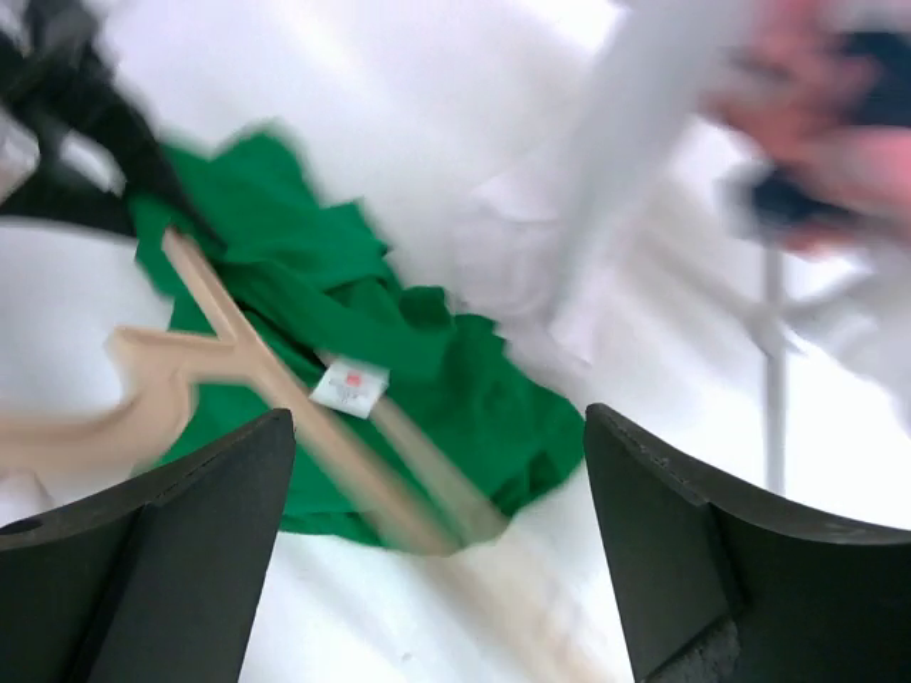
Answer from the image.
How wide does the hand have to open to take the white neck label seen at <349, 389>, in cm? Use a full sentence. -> The physical width of the white neck label seen at <349, 389> comes out to 3.2 cm.
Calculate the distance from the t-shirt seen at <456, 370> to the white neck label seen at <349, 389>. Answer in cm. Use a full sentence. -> As the crow flies, the t-shirt seen at <456, 370> to the white neck label seen at <349, 389> is 9.3 cm.
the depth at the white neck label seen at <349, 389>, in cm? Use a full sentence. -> The z-distance from the camera to the white neck label seen at <349, 389> is 29.3 cm.
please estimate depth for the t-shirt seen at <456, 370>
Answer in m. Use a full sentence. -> The range from the camera to the t-shirt seen at <456, 370> is 0.367 m.
